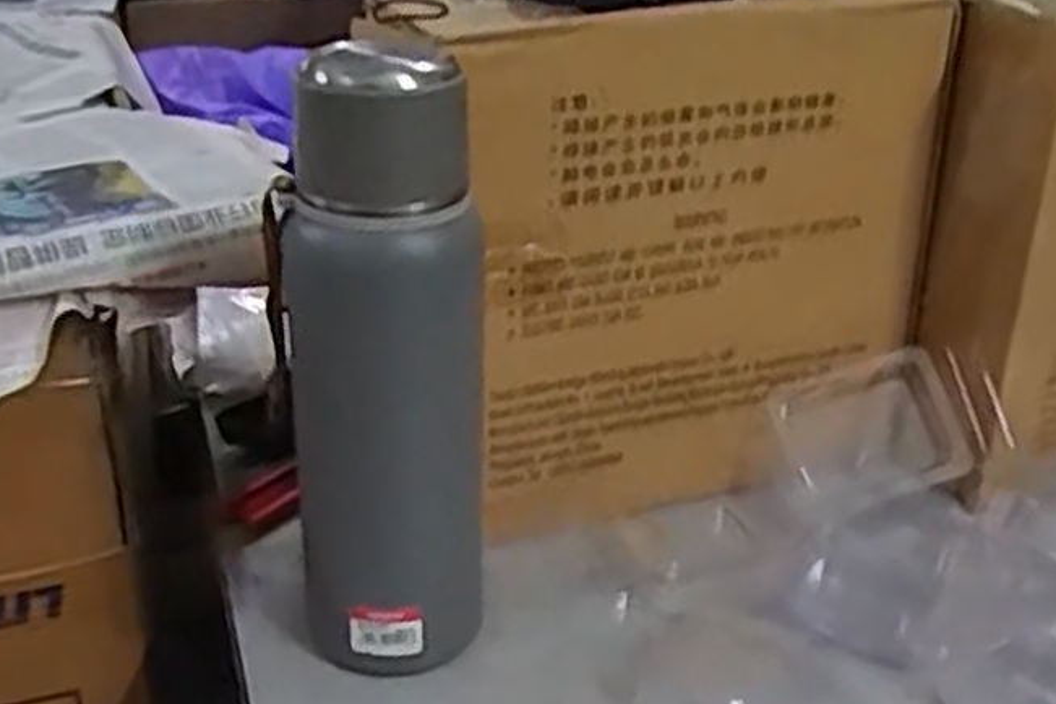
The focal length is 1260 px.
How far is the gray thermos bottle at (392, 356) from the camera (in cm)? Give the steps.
Edges: (380, 38), (380, 673)
True size ~ 26.9 cm
Size in the image = 673 - 38 = 635 px
Distance = focal length * true size / size in the image = 1260 * 26.9 / 635 = 53.4 cm
